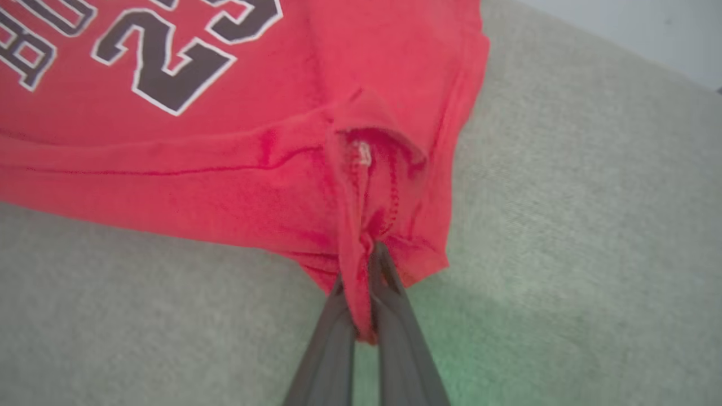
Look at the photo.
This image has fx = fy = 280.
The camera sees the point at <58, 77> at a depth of 13.6 centimetres.
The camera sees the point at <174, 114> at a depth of 13.0 centimetres.
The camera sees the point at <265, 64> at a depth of 14.2 centimetres.
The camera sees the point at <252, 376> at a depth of 11.0 centimetres.
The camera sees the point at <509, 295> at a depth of 12.2 centimetres.
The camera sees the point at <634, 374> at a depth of 11.4 centimetres.
